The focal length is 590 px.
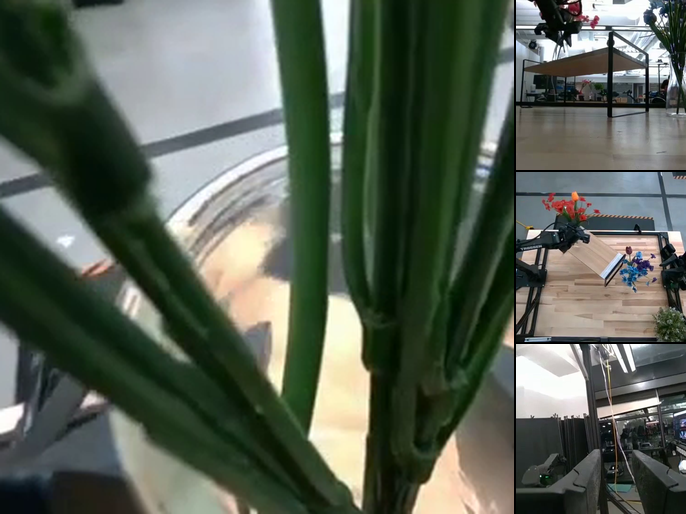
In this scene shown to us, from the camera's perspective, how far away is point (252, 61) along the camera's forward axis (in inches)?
85.73

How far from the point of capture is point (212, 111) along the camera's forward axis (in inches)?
79.24

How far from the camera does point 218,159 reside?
1853 mm

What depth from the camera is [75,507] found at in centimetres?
4.1

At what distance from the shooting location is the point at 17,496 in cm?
3.7
